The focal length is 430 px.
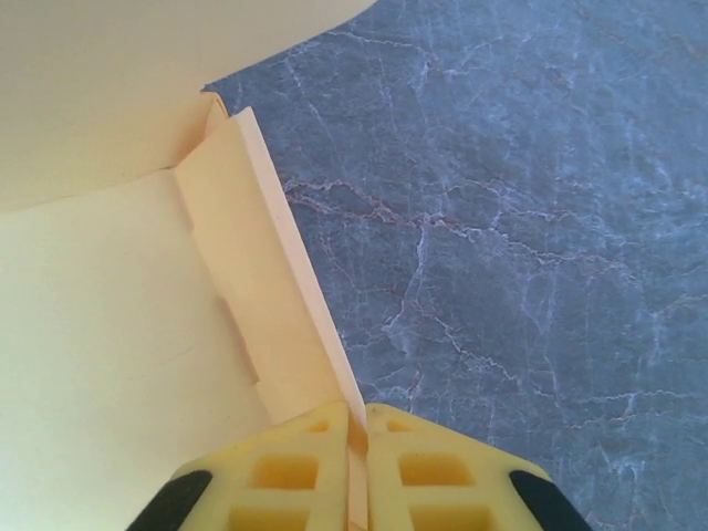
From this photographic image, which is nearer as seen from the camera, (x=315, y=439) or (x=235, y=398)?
(x=315, y=439)

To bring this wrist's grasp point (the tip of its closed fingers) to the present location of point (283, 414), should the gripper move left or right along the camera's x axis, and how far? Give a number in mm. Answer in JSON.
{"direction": "left", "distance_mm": 21}

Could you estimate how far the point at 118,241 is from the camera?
0.362 feet

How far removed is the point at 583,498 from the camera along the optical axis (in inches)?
7.29

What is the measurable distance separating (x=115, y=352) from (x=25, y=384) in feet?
0.063

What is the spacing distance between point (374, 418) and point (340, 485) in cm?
2.1

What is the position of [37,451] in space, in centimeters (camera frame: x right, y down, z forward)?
(-7.5, 4.4, 10.0)

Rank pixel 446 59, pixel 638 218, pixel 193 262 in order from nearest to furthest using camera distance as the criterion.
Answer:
pixel 193 262, pixel 446 59, pixel 638 218

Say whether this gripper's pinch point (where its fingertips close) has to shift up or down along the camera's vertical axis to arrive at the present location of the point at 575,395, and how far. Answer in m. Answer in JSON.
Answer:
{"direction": "down", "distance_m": 0.023}

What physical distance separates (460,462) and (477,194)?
0.391 feet

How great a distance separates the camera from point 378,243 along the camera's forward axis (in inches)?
5.80

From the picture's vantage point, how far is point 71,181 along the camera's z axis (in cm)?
10.1

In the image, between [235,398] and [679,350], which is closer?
[235,398]

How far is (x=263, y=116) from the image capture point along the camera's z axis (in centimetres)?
13.2

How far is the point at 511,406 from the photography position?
0.170m

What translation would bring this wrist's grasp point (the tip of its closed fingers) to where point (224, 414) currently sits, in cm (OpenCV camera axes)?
(-3.8, 0.7, 2.6)

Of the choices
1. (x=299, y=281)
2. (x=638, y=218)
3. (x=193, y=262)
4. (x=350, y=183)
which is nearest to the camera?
(x=299, y=281)

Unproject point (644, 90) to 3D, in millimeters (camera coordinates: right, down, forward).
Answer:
(152, -91, 227)

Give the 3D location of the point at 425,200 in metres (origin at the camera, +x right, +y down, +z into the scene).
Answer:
(0.024, -0.022, 0.157)

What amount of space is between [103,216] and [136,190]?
0.41 inches

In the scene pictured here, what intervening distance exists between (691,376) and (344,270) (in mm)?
211

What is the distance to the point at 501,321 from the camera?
170 mm

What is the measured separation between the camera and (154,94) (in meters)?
0.089

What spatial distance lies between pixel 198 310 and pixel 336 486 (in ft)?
0.235

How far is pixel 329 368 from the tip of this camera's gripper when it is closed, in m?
0.014

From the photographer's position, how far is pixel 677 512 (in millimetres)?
215

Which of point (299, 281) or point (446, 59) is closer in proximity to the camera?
point (299, 281)
